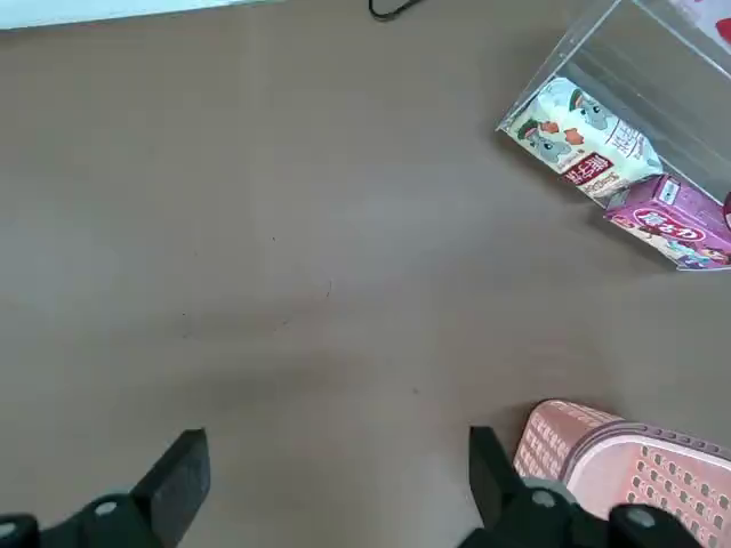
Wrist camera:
Do you see a pink basket anywhere? True or false?
=> true
